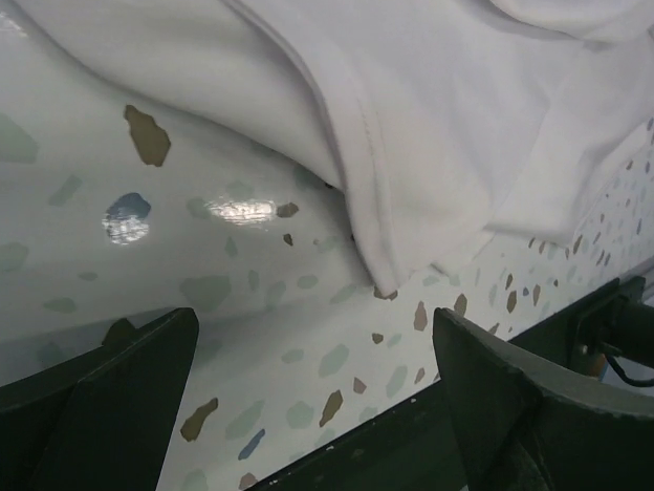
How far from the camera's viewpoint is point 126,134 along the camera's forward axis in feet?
0.407

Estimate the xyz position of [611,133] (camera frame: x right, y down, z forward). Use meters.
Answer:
(0.230, -0.090, 0.323)

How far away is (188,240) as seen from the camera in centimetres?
14.4

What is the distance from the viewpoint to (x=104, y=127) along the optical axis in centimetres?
12.0

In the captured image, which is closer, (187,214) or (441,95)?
(187,214)

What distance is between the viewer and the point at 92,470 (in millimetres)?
84

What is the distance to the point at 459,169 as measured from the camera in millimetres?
188

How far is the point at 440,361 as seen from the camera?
136 mm

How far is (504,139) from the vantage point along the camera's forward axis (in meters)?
0.219

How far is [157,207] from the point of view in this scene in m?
0.135

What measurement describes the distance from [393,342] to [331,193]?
100mm

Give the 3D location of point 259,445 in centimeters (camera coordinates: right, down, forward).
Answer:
(-3.1, 9.2, 18.7)

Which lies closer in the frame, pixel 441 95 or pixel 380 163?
pixel 380 163

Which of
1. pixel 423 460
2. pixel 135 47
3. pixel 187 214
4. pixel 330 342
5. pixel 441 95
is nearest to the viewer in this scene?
pixel 135 47

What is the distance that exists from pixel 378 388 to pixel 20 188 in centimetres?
19.2

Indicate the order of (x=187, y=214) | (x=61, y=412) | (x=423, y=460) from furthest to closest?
(x=423, y=460) > (x=187, y=214) > (x=61, y=412)

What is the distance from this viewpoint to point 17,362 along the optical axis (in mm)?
121

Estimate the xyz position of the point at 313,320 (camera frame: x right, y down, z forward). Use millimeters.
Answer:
(-6, 35, 189)

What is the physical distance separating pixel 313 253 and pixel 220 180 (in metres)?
0.054

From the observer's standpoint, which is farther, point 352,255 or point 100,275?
point 352,255

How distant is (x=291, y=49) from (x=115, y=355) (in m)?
0.092

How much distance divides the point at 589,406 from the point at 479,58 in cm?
20.4

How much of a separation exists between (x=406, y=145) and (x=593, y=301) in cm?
37.5
